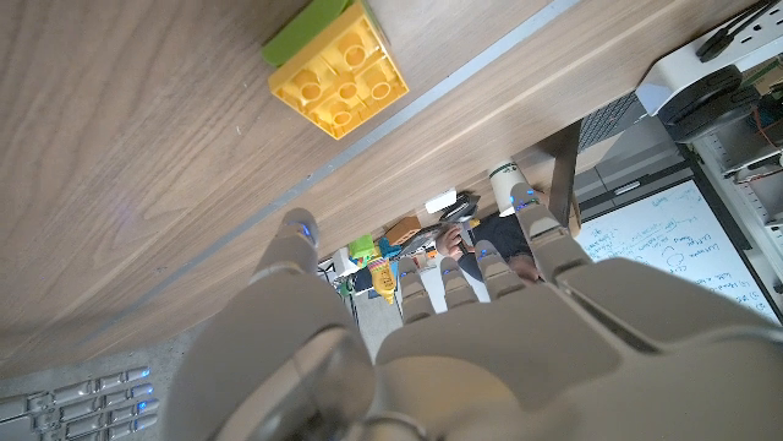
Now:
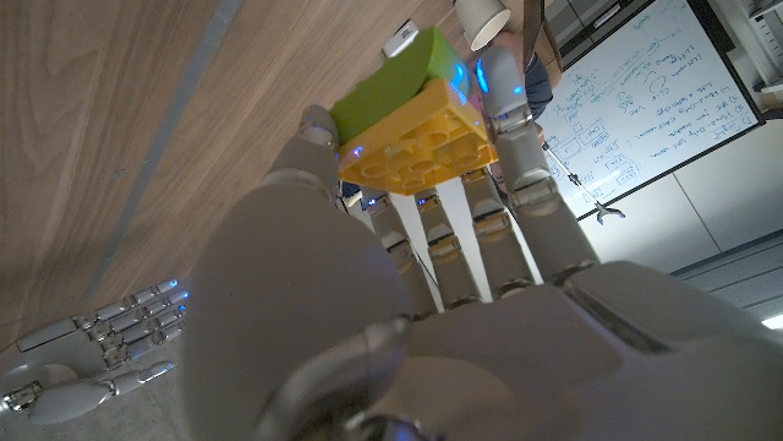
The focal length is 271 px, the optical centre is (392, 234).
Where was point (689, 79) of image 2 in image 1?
[707, 263]
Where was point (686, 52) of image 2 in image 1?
[704, 238]
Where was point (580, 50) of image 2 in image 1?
[600, 209]
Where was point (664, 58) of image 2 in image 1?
[682, 238]
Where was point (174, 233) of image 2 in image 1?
[185, 306]
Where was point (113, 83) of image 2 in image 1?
[187, 223]
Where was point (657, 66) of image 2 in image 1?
[675, 243]
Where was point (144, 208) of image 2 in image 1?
[168, 291]
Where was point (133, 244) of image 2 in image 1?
[144, 312]
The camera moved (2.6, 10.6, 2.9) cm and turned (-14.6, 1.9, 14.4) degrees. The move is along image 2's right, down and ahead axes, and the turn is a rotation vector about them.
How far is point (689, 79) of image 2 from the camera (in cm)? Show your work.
Same point in image 1: (707, 263)
Lens distortion: small, but non-square pixels can throw off triangulation
Depth ≈ 145.6 cm
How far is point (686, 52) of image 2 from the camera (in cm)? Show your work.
Same point in image 1: (704, 238)
Lens distortion: small, but non-square pixels can throw off triangulation
Depth ≈ 143.3 cm
